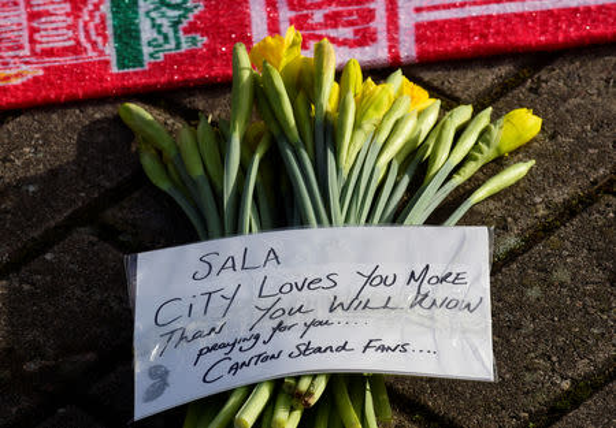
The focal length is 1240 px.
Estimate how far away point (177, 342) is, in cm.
67.3
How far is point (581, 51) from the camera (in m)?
0.839
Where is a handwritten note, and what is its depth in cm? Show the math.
Location: (310, 309)
Opposite edges: (134, 328), (488, 290)
Size in the image = √((488 − 134)² + (328 − 290)²) = 356 px
Real size ≈ 19.4 cm
Distance from the camera = focal length × real size / size in the image = 1240 × 19.4 / 356 = 67.6 cm
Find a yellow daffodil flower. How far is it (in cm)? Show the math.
Location: (277, 49)
Opposite edges: (251, 60), (300, 40)
Size in the image = √((300 − 251)² + (60 − 40)²) = 53 px
Real size ≈ 3.2 cm
Distance from the camera = focal length × real size / size in the image = 1240 × 3.2 / 53 = 74.9 cm
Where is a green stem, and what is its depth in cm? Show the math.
Location: (333, 178)
Opposite edges: (329, 121), (336, 224)
Size in the image = √((336 − 329)² + (224 − 121)²) = 103 px
Real size ≈ 5.8 cm
Distance from the camera = focal length × real size / size in the image = 1240 × 5.8 / 103 = 69.8 cm
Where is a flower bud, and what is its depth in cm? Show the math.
Location: (241, 90)
Opposite edges: (240, 138), (242, 44)
Size in the image = √((242 − 240)² + (138 − 44)²) = 94 px
Real size ≈ 5.5 cm
Distance from the camera = focal length × real size / size in the image = 1240 × 5.5 / 94 = 72.6 cm
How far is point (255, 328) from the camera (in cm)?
67.2
